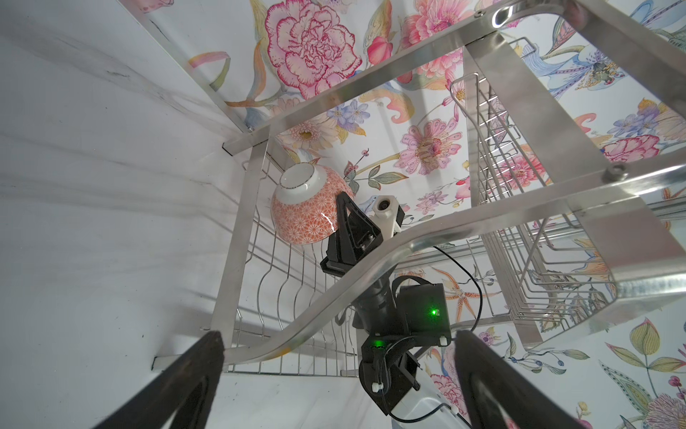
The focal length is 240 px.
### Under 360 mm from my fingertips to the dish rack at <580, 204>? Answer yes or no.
yes

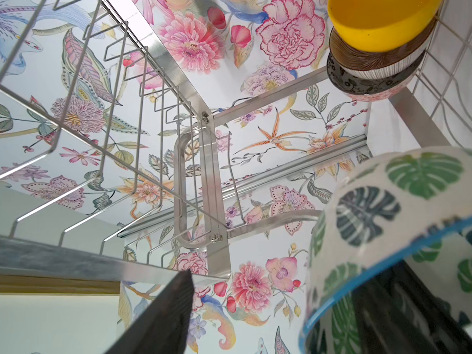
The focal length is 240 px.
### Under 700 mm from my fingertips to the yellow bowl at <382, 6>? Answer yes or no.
yes

